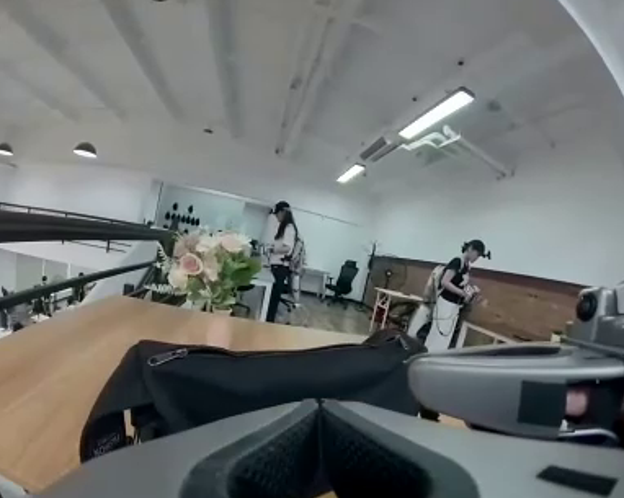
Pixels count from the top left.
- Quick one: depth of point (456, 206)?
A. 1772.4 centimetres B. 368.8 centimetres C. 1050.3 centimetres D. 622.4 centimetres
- B
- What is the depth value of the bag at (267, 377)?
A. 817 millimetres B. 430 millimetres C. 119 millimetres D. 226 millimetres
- D
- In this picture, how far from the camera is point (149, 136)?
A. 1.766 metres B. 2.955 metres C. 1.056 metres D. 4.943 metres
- D
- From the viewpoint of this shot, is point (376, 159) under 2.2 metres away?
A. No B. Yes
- A
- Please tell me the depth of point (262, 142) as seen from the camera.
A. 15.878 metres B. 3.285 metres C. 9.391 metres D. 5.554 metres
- D
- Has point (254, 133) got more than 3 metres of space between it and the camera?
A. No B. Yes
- B
